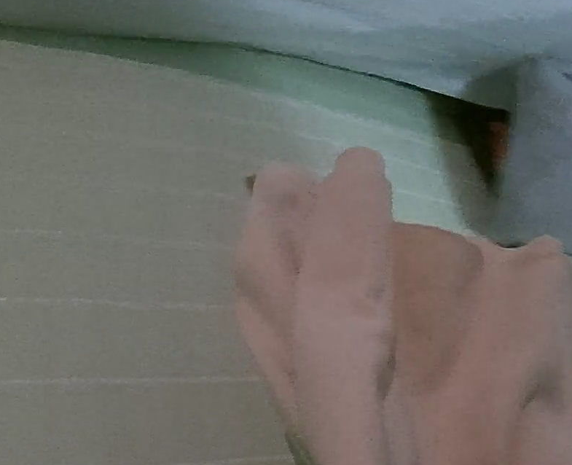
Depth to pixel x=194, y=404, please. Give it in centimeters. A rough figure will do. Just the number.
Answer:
26
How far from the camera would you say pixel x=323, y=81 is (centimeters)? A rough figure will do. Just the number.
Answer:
55
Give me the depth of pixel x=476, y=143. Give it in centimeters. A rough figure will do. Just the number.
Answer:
62
